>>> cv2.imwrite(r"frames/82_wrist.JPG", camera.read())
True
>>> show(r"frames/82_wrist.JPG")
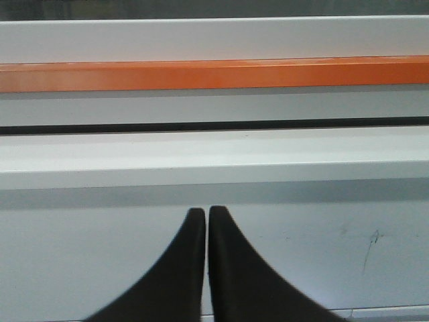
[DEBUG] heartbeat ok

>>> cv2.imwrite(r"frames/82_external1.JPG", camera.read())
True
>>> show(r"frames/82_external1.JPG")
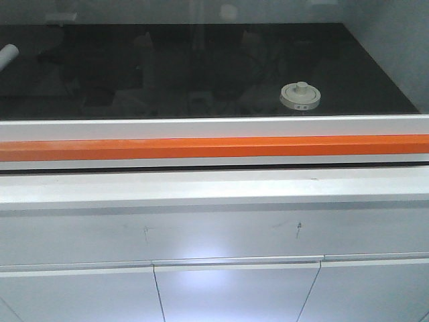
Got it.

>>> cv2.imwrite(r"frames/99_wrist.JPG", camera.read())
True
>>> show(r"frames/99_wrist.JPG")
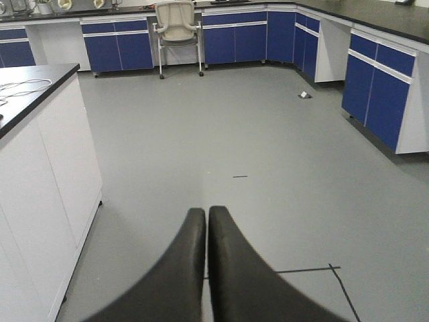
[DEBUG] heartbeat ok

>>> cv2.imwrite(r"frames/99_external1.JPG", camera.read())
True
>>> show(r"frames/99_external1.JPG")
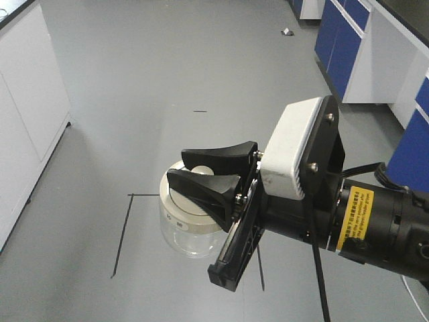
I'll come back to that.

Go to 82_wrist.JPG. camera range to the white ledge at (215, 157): 299 millimeters
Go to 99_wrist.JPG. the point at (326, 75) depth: 3085 millimeters
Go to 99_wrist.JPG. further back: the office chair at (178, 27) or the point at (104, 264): the office chair at (178, 27)
